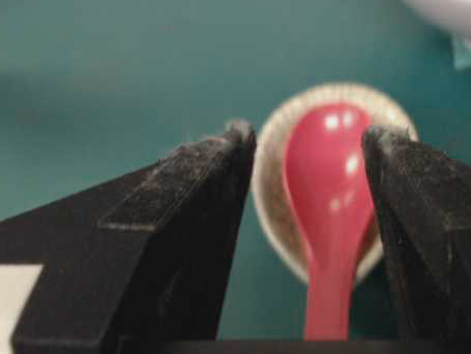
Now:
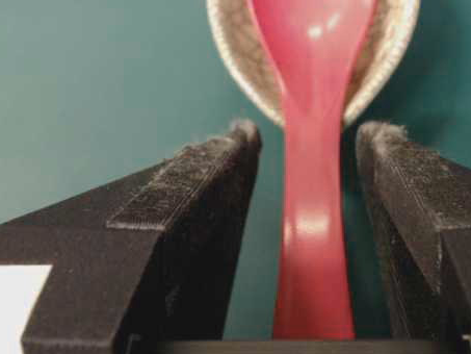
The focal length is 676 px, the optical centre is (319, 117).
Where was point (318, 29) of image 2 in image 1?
[338, 202]
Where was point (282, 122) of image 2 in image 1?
[306, 277]
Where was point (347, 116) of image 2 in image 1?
[359, 273]
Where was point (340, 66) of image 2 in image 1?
[352, 231]
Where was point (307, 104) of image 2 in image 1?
[324, 262]
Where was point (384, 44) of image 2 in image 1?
hidden
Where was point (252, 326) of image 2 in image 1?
out of view
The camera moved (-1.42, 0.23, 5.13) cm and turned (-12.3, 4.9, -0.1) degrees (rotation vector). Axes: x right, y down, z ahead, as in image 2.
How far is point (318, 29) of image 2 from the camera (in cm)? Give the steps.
Same point in image 1: (338, 202)
Lens distortion: small
Without the rotation = (338, 202) rotated by (12.3, -4.9, 0.1) degrees = (280, 56)
Parallax in x = 280 - 318 = -38 px
Pixels from centre = 280 - 319 = -39 px
Depth = (focal length · move right - pixels from centre · move ahead) / parallax = (676 · (-1.42) - (-39) · 5.13) / (-38) = (-959.92 - (-200.07)) / (-38) = -759.85 / (-38) = 20.0 cm
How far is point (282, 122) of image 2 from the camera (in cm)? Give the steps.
Same point in image 1: (306, 277)
Lens distortion: small
Without the rotation = (306, 277) rotated by (12.3, -4.9, 0.1) degrees = (249, 129)
Parallax in x = 249 - 282 = -33 px
Pixels from centre = 249 - 319 = -70 px
Depth = (focal length · move right - pixels from centre · move ahead) / parallax = (676 · (-1.42) - (-70) · 5.13) / (-33) = (-959.92 - (-359.1)) / (-33) = -600.82 / (-33) = 18.2 cm
